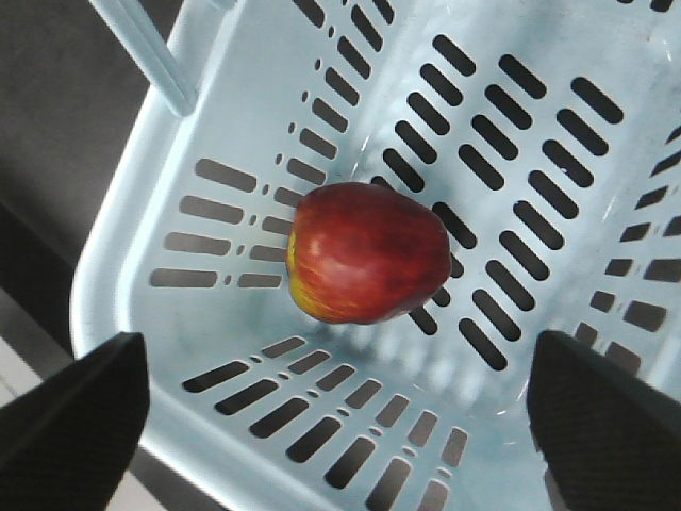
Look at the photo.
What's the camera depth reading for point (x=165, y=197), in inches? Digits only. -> 8.2
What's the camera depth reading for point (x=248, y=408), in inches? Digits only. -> 8.7
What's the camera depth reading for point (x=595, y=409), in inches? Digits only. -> 3.8
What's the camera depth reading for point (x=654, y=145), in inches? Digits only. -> 11.0
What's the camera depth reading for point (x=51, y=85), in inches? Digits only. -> 16.6
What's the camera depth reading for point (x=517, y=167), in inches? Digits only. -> 12.0
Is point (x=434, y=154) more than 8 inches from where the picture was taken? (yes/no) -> yes
